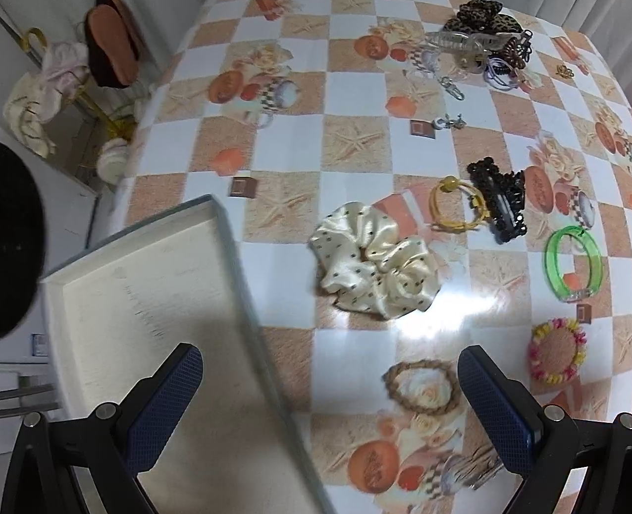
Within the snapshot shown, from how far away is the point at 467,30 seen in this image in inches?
11.21

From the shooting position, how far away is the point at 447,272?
23.4 cm

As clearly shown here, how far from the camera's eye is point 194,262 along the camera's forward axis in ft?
0.79

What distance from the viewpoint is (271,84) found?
29.0cm

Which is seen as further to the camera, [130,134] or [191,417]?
[130,134]

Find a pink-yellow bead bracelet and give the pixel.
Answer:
[557, 350]

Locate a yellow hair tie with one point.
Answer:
(456, 207)

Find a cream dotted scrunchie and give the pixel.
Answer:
(375, 262)

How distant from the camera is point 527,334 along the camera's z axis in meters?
0.21

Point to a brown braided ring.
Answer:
[421, 387]

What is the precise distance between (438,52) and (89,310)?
0.48 metres

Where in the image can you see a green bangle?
(573, 262)

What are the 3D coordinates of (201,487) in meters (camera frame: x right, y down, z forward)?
(-0.101, 0.197, 0.194)

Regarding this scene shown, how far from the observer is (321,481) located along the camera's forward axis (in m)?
0.20

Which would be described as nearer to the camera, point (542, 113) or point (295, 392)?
point (295, 392)

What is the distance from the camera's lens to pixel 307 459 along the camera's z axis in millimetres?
200

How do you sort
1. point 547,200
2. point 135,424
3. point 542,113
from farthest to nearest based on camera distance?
1. point 542,113
2. point 547,200
3. point 135,424

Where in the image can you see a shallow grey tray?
[151,365]

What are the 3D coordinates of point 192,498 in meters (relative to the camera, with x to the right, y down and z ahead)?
(-0.112, 0.212, 0.191)

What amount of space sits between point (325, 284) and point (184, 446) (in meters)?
0.18

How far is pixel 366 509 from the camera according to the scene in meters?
0.19

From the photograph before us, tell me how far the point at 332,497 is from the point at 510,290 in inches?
9.16

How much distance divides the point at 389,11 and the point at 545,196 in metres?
0.33
